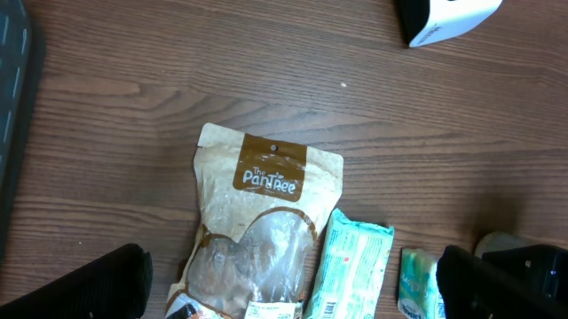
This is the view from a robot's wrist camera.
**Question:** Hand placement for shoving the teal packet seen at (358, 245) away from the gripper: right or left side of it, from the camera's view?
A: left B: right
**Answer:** A

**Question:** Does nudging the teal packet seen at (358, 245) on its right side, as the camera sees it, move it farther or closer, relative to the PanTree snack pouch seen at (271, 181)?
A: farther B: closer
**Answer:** B

